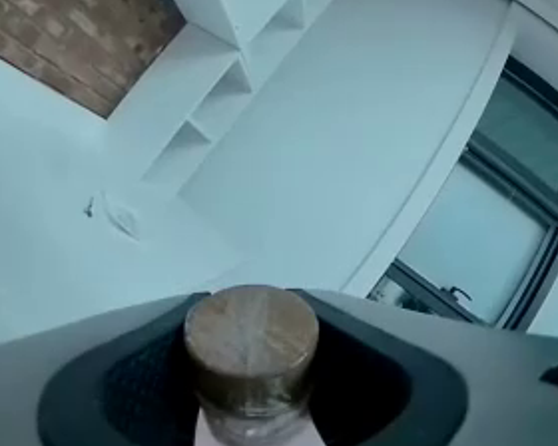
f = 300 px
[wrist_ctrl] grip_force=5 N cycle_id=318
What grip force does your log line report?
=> 5 N
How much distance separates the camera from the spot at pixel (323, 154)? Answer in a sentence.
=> In this image, the depth of the spot at pixel (323, 154) is roughly 128.5 centimetres.
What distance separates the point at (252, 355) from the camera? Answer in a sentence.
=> The point at (252, 355) is at a depth of 8.6 centimetres.
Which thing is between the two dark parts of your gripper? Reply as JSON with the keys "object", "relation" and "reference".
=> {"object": "round brown-topped object", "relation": "between", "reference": "dark gripper parts"}
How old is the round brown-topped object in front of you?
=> Can't tell from the photo
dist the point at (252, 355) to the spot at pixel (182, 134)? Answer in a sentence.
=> The distance separating the point at (252, 355) and the spot at pixel (182, 134) is roughly 107.4 centimetres.
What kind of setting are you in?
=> An indoor room with a window
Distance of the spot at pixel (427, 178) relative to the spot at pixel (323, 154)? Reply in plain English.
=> Straight-line distance, the spot at pixel (323, 154) to the spot at pixel (427, 178): 47.7 centimetres.
